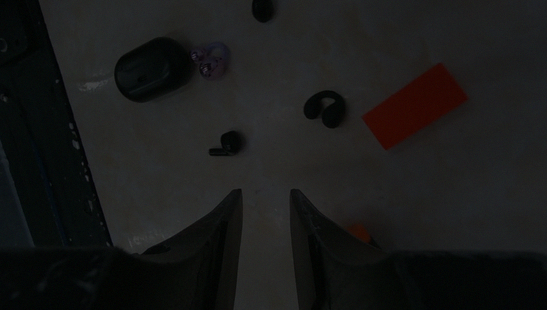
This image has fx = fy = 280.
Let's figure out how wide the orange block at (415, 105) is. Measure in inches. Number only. 1.0
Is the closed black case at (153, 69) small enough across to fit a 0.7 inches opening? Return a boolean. False
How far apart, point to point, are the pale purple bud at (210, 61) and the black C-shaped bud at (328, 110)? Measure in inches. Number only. 3.5
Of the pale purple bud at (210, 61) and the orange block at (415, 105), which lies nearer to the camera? orange block
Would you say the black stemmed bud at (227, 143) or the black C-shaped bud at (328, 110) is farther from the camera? black stemmed bud
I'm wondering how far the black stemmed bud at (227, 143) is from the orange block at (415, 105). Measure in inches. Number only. 5.0
